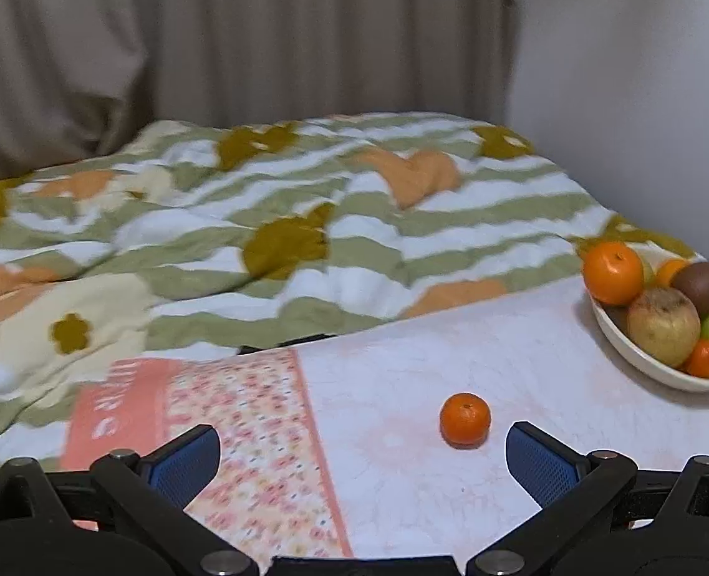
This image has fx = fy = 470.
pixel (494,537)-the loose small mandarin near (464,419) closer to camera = pixel (494,537)
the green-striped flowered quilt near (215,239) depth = 0.791m
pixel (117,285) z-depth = 0.666m
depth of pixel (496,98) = 1.386m
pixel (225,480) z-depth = 0.285m
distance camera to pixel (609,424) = 0.314m
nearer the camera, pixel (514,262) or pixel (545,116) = pixel (514,262)
